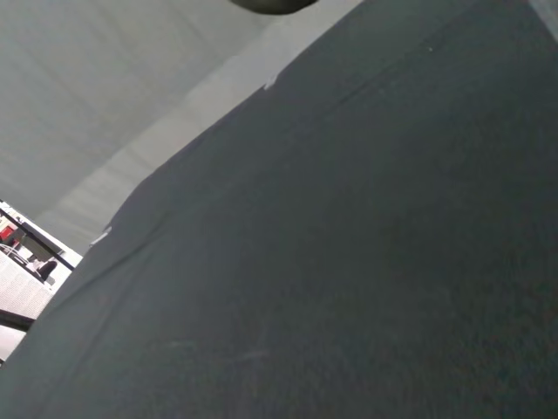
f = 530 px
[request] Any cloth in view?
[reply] yes
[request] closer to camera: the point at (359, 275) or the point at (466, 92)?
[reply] point at (359, 275)
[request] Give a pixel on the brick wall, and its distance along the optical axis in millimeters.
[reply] not visible
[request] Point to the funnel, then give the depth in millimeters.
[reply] no funnel visible
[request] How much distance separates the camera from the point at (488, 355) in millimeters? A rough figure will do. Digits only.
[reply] 168
